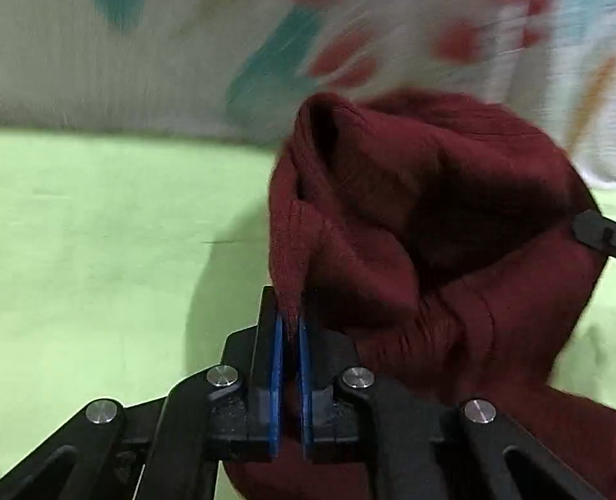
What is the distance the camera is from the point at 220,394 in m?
0.077

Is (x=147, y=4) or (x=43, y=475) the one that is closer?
(x=43, y=475)

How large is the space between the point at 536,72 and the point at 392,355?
0.216 meters

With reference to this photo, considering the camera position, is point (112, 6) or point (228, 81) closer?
point (112, 6)

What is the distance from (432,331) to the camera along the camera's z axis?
15.0 centimetres

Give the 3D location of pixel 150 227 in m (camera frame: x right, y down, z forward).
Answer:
(-0.076, -0.010, 0.180)

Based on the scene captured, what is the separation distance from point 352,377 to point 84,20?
187mm

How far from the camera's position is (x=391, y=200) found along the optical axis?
0.479 feet

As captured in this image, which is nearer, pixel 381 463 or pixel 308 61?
pixel 381 463

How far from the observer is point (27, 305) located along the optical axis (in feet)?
0.475

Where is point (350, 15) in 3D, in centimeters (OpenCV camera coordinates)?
(2.3, -11.7, 17.2)

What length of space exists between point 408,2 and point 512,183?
107 mm

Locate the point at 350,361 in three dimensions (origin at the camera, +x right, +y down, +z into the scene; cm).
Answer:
(1.0, 2.6, 8.8)

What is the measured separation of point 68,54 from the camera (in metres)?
0.153

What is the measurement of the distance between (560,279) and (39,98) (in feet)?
0.938

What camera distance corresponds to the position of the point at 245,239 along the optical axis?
0.652 feet

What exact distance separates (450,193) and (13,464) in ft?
0.729

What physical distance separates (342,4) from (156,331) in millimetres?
181

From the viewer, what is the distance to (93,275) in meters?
0.162

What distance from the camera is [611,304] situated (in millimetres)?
288

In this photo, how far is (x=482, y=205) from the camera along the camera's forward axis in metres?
0.159

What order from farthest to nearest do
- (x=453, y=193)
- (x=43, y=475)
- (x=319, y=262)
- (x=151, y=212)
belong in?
(x=151, y=212)
(x=453, y=193)
(x=319, y=262)
(x=43, y=475)

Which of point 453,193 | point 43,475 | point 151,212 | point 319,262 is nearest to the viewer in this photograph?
point 43,475
